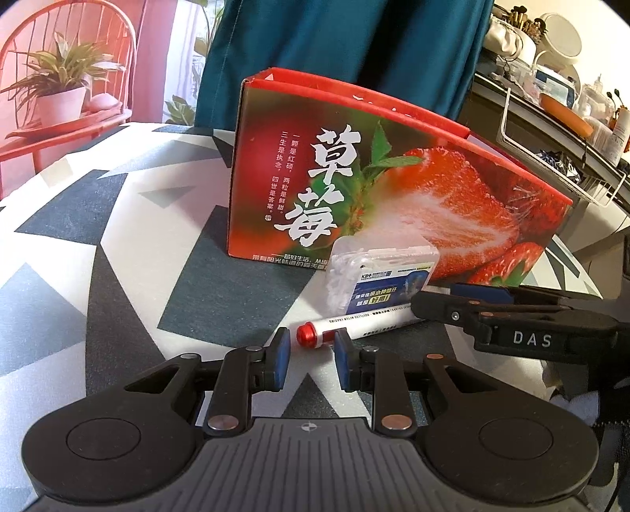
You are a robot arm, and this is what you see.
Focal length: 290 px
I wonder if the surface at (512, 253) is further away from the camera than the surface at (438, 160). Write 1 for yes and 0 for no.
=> 1
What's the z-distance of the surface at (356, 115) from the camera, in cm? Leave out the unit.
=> 15.3
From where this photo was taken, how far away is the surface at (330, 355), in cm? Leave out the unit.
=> 16.9
